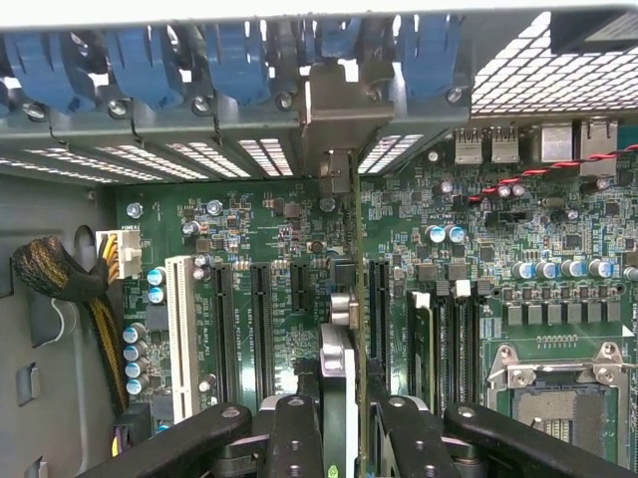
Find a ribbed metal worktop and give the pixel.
I can't tell, because I don't see any ribbed metal worktop.
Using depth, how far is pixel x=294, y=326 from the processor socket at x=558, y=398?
14.8 centimeters
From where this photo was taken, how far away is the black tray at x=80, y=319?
I can't answer that: there isn't a black tray in the photo.
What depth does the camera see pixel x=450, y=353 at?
20.7 centimeters
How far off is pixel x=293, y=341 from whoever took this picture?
20.8 centimeters
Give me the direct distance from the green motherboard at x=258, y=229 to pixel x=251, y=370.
7.5 centimeters
